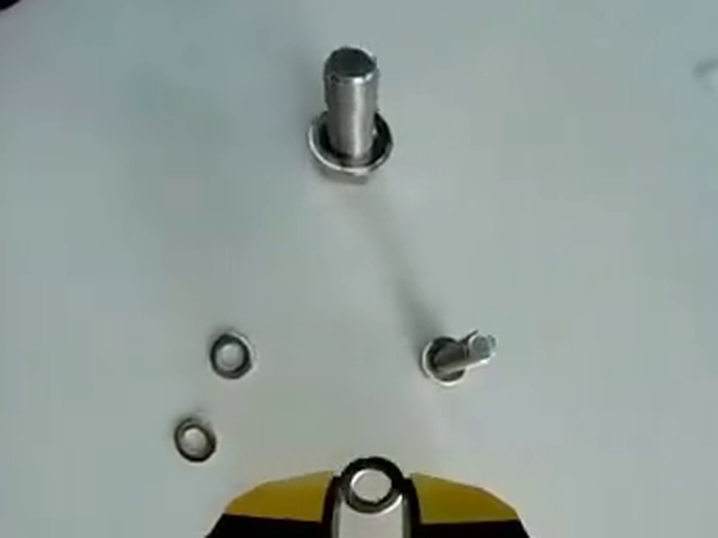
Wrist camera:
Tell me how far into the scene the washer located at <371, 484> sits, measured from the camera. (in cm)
It's roughly 12.4 cm from the lens.
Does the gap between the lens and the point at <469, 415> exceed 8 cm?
yes
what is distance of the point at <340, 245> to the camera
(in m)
It's 0.196 m away.
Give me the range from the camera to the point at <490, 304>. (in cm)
About 19.0 cm from the camera.
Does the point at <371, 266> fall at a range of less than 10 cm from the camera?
no
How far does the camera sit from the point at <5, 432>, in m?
The depth is 0.169 m.
